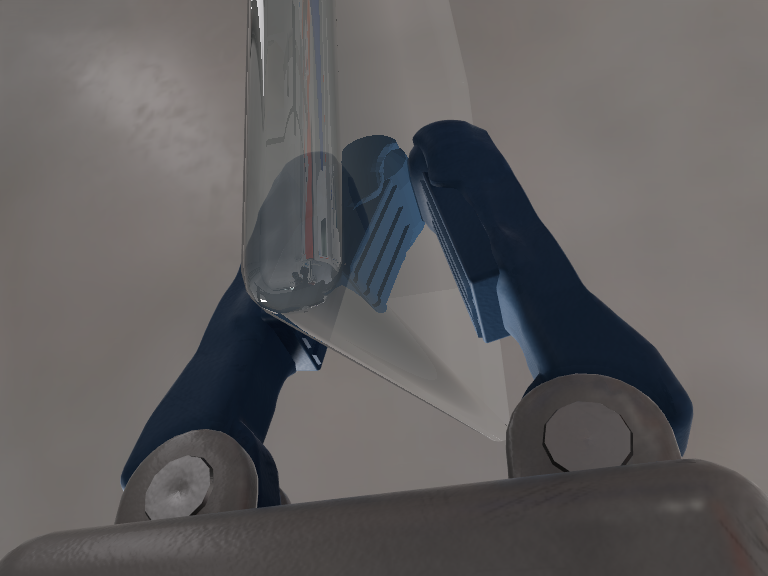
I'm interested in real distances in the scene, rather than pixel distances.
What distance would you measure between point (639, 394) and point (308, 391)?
0.452 meters

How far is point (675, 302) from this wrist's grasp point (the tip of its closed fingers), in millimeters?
394

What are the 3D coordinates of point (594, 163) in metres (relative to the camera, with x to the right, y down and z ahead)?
(0.182, -0.107, 0.504)

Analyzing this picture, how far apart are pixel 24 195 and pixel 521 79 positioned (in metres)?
0.577

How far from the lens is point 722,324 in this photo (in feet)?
1.412

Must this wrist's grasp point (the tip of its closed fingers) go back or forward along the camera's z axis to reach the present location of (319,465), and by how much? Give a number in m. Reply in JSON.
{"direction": "forward", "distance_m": 0.355}

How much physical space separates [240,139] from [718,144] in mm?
455

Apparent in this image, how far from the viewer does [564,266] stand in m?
0.084

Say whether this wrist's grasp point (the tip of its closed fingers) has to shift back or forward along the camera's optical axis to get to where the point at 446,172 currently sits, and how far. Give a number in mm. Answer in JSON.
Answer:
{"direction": "back", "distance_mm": 19}

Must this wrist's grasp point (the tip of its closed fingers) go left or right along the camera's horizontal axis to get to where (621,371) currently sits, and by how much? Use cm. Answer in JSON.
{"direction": "right", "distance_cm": 2.8}

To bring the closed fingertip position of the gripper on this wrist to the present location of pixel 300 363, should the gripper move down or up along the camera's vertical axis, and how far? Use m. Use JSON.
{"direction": "down", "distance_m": 0.035}

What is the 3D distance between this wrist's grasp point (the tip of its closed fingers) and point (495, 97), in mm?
475

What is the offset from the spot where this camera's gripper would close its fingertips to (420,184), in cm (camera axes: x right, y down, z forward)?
(0.6, 0.3, -1.2)

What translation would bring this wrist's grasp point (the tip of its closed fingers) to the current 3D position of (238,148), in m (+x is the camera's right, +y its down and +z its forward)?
(-0.156, -0.127, 0.501)

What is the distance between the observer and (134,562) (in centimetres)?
5.2

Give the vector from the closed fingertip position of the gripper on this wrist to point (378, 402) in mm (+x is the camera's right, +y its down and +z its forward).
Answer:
(-5, 116, 360)

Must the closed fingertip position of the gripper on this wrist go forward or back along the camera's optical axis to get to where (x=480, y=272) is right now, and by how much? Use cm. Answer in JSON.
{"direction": "back", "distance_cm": 3.5}

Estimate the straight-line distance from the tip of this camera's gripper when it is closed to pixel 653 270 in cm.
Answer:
39.7

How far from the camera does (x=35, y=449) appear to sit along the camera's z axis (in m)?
0.557

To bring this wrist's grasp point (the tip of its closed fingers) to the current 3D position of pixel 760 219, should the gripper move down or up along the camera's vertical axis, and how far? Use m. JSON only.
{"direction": "up", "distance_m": 0.031}
